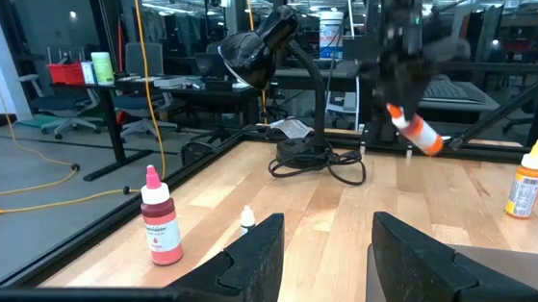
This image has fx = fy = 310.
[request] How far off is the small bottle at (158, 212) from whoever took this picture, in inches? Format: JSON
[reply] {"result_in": 13.4}
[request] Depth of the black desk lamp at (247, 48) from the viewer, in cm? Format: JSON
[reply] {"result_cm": 61.0}
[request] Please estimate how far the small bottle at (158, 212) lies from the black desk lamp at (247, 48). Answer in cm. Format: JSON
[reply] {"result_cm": 39.8}
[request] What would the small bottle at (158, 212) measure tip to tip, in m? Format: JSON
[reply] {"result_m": 0.118}
